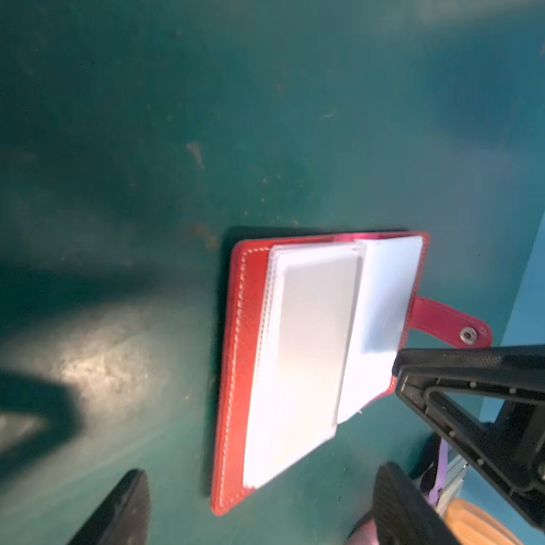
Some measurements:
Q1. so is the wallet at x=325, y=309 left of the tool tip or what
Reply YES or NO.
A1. NO

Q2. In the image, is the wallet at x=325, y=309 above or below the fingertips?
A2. above

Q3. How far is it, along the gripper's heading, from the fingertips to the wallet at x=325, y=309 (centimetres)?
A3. 7.3

